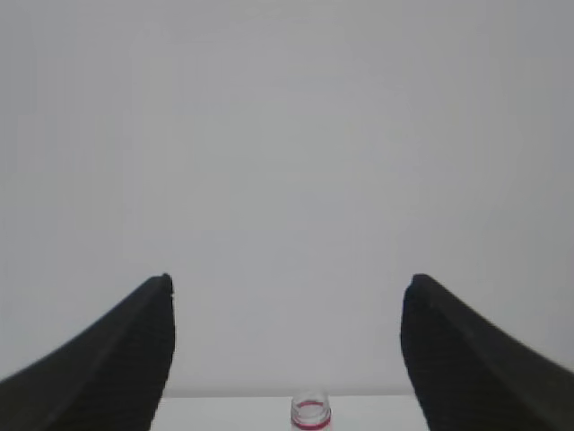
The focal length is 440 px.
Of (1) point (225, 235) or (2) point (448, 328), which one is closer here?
(2) point (448, 328)

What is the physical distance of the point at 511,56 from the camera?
0.551 meters

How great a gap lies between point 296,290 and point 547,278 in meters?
0.349

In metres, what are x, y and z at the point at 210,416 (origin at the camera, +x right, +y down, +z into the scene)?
(-0.111, 0.305, 0.625)

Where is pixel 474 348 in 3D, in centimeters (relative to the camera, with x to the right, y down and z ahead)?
(3.4, 2.8, 8.2)

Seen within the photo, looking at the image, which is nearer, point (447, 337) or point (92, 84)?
point (447, 337)

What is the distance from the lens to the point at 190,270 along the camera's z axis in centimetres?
63.3

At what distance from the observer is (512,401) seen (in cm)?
7.1

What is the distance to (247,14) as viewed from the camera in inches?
21.57

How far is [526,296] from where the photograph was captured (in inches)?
24.46

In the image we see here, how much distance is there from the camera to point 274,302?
2.105 ft

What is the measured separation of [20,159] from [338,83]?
1.436 ft

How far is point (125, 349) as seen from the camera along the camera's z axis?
88 millimetres

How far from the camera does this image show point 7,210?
61.8 centimetres

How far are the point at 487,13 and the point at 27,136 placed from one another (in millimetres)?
608

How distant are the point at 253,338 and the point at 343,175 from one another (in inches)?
10.97

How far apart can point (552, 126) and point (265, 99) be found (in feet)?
1.215

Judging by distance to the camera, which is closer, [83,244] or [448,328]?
[448,328]

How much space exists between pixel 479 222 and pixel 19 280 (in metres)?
0.657

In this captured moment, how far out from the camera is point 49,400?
0.224 feet

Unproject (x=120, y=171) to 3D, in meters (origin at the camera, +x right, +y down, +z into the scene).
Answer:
(-0.228, -0.038, 0.599)
